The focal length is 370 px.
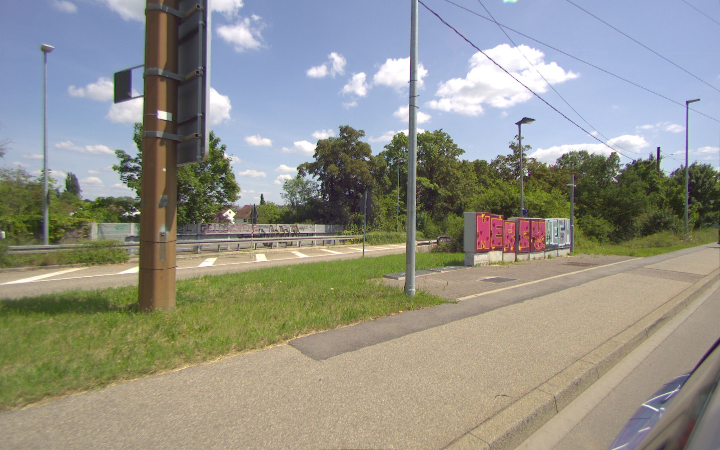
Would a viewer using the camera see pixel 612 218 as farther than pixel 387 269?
Yes

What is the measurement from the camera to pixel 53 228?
16.1m

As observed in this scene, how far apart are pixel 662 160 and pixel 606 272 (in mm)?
52571

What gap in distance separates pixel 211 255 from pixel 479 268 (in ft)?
50.6

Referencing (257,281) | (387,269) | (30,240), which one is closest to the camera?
(257,281)

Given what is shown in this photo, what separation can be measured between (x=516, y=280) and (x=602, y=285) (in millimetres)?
1663

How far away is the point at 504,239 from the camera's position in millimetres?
11346

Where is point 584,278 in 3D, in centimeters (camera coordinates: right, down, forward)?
(514, 125, 834)

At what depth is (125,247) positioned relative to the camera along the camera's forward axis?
17.5 m

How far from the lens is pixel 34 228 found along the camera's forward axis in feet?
51.5

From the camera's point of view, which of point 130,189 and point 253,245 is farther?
point 253,245

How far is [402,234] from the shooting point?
128 feet

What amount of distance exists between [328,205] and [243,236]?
9.59 m

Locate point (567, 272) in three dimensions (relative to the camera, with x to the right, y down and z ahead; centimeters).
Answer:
(512, 120, 900)

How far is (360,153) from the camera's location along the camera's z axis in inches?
1308

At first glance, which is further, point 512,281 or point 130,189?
point 130,189

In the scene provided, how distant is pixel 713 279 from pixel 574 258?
3.96 metres

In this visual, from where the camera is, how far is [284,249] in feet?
80.8

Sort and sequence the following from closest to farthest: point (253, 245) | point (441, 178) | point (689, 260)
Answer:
point (689, 260), point (253, 245), point (441, 178)

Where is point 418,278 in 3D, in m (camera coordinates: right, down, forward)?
(1.39, 1.23, 8.17)

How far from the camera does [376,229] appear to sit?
3651 cm

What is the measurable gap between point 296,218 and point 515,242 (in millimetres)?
22450

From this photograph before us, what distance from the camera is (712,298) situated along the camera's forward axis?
7.46 meters
